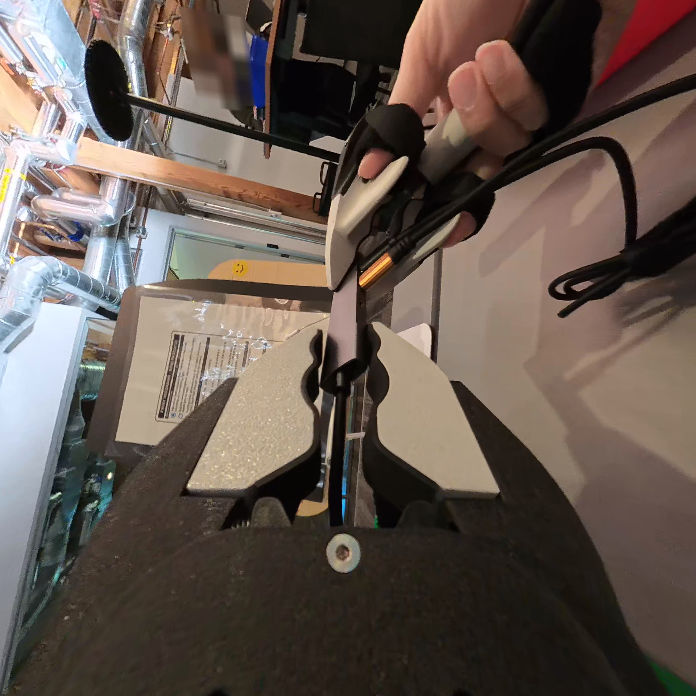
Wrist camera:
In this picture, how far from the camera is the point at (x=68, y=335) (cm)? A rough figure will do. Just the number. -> 225
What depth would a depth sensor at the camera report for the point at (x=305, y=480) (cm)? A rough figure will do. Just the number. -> 7
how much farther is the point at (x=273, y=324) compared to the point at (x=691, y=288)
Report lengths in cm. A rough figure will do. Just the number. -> 25
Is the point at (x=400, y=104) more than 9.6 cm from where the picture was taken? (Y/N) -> Y.
